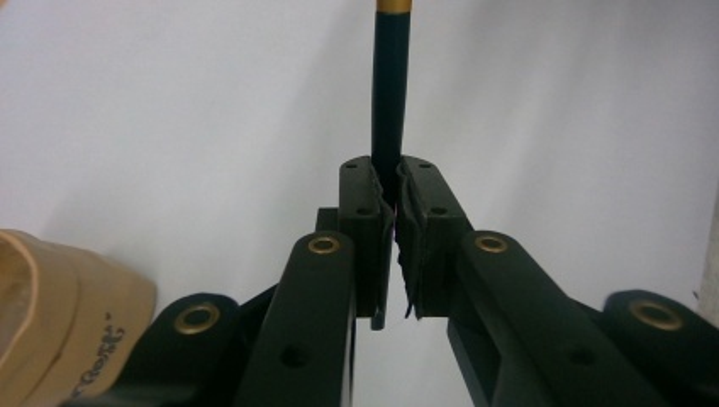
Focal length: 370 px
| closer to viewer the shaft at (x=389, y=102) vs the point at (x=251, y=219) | the shaft at (x=389, y=102) |
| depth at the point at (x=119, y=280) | 18.1 cm |
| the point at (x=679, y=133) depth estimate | 21.3 cm |
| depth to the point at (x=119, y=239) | 22.1 cm |
